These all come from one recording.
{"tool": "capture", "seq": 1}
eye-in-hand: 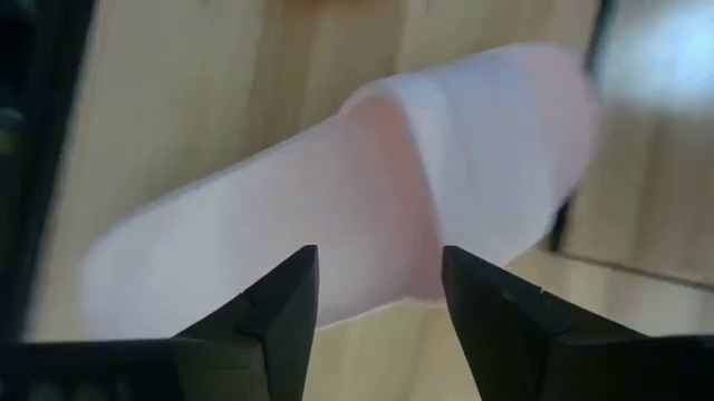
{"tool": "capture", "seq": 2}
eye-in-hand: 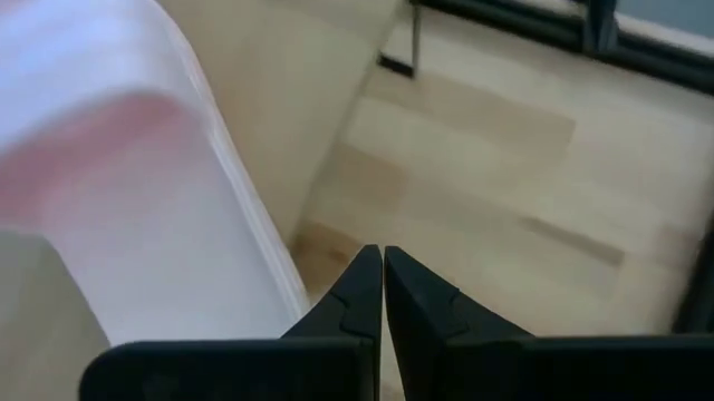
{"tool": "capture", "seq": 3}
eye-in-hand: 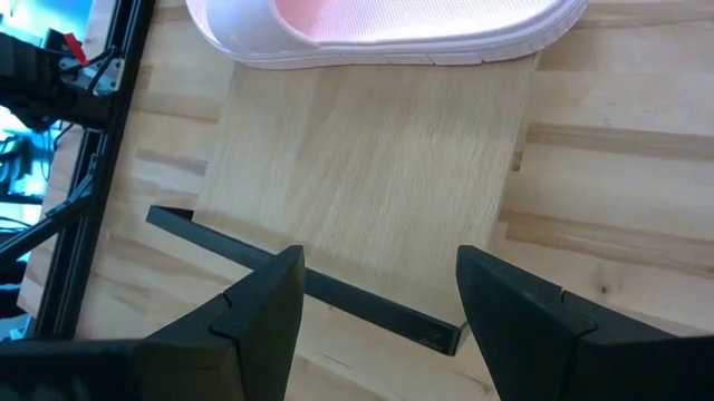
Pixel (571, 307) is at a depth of three inches.
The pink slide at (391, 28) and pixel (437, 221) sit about four inches from each other.
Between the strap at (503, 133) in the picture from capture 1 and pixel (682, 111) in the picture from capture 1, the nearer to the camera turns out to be the strap at (503, 133) in the picture from capture 1.
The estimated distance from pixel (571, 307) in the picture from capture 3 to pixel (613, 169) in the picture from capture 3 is ten inches.
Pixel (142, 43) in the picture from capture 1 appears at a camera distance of six inches.
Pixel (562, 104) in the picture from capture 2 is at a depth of twelve inches.
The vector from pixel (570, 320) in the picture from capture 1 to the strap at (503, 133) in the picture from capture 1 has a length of five inches.
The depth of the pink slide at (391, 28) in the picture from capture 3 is seven inches.
